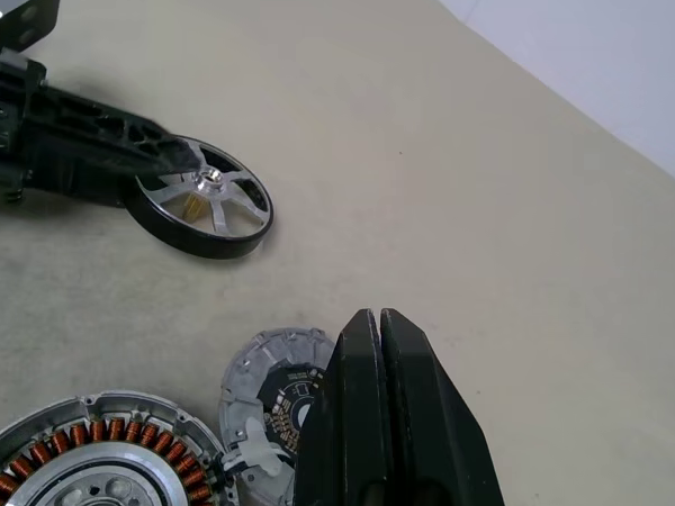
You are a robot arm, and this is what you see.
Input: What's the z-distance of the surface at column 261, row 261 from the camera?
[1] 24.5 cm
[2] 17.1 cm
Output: 1
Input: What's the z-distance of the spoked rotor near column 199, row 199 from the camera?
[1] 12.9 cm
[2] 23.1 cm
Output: 2
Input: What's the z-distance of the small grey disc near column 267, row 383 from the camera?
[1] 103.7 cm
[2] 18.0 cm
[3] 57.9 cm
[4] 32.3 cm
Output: 2
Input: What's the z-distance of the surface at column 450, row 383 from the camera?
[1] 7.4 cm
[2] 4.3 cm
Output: 1
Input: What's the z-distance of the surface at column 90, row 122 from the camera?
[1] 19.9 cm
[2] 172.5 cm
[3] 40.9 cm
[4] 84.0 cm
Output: 1
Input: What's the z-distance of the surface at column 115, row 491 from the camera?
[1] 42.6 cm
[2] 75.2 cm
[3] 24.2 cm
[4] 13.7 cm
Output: 4
